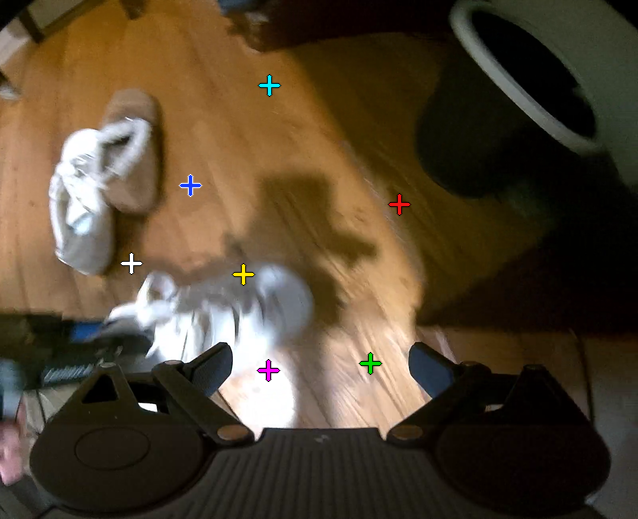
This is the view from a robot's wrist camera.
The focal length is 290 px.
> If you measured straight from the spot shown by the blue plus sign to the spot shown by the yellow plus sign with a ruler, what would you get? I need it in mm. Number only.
154
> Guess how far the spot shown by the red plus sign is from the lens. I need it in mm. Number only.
417
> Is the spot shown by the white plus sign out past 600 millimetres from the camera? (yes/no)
no
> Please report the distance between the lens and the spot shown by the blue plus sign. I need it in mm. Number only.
385
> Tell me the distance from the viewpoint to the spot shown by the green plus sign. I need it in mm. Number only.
380
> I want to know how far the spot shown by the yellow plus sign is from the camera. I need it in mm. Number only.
376
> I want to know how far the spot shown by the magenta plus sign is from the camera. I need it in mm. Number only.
365
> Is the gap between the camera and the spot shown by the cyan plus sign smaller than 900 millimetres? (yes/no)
yes
